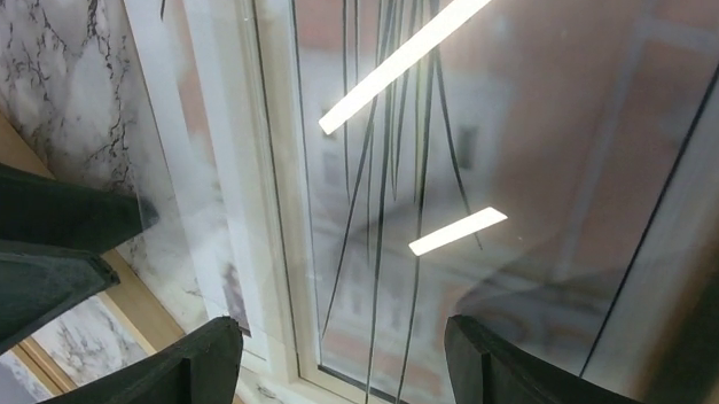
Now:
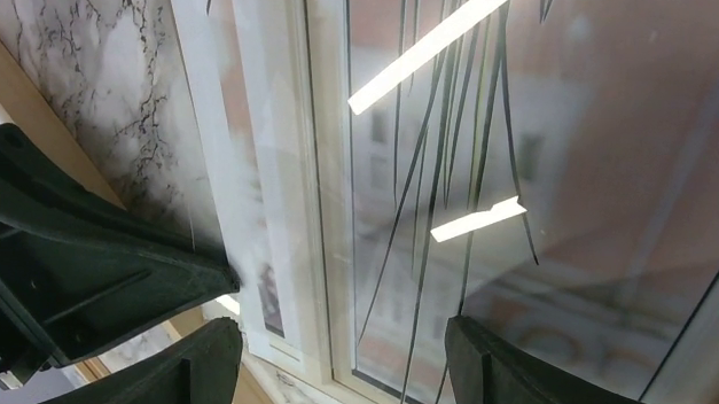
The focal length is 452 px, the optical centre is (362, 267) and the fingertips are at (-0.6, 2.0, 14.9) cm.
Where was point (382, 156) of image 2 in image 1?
[333, 153]
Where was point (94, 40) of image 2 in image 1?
[62, 70]
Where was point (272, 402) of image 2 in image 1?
out of view
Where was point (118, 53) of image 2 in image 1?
[86, 81]
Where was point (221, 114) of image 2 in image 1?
[181, 120]
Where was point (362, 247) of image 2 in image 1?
[320, 241]
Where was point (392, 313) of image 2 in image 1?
[352, 305]
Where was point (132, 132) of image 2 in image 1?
[103, 156]
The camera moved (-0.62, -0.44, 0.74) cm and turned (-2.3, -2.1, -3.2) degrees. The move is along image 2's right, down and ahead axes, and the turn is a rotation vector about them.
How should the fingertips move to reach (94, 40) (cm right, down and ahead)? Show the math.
In image 1: (62, 70)
Lens distortion: small
With the camera's turn undone = (62, 70) rotated by (2.3, 2.1, 3.2) degrees = (92, 37)
Shift in y = 37 - 40 = -3 px, too small to triangulate
Depth by eye: about 18.8 cm
Right of the camera: about -11.3 cm
Down from the camera: about -9.6 cm
From the fingertips = (right, down, depth) - fingertips = (-11.3, -9.6, 18.8) - (-0.6, 2.0, 14.9) = (-10.7, -11.6, 3.9) cm
Between the fingers? no
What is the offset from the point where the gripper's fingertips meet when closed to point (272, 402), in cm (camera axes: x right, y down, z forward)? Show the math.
In image 1: out of view, so can't triangulate
Depth by eye: about 28.7 cm
Right of the camera = (x - centre x) * depth / focal length = (272 - 362) * 28.7 / 452 = -5.7 cm
Down from the camera = (y - centre y) * depth / focal length = (402 - 267) * 28.7 / 452 = 8.6 cm
From the fingertips = (right, down, depth) - fingertips = (-5.7, 8.6, 28.7) - (-0.6, 2.0, 14.9) = (-5.1, 6.6, 13.8) cm
Between the fingers? no
